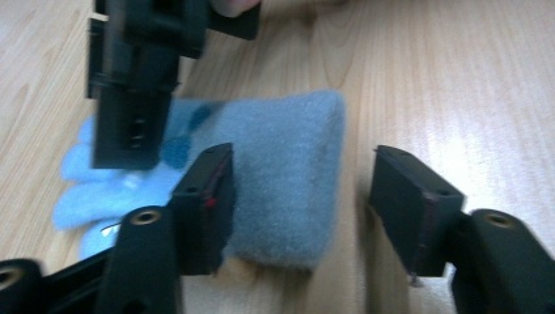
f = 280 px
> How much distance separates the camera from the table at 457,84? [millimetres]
Roughly 124 millimetres from the viewpoint.
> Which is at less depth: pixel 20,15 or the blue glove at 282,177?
The blue glove at 282,177, by the look of it.
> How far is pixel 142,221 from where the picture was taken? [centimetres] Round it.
It's 7 centimetres away.
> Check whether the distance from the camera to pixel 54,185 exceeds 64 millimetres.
yes
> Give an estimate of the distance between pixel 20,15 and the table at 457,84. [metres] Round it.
0.37 metres or so.
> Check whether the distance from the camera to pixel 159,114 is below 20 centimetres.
yes
